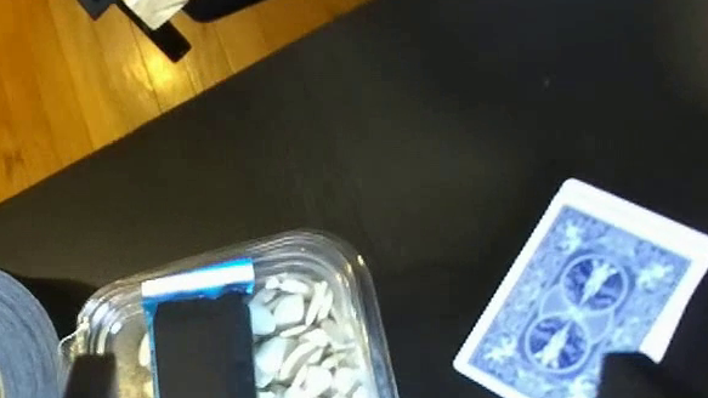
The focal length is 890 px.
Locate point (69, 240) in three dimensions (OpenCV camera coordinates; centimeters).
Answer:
(-15.8, 2.2, 48.1)

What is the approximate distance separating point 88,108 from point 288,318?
4.502 feet

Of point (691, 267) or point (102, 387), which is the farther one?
point (691, 267)

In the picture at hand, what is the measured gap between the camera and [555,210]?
16.52 inches

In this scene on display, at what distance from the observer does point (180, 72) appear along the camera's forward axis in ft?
5.208

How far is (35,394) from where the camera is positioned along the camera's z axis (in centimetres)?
39.7

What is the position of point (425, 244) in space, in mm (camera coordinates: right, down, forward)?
(33, 22, 432)

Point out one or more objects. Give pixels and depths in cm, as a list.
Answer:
- card deck (581,310): 40.1 cm

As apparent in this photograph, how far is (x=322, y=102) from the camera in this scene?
1.538 feet

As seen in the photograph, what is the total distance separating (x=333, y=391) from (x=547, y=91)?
0.584 feet

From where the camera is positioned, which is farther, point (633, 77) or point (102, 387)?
point (633, 77)

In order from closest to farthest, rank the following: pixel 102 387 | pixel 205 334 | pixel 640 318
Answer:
pixel 102 387 → pixel 205 334 → pixel 640 318

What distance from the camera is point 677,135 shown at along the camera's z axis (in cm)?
41.7

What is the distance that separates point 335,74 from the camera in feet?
1.545

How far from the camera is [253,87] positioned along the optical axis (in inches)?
19.00

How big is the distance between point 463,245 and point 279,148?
0.108 meters

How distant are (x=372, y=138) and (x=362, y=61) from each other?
0.043 meters

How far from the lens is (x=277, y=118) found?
0.473m
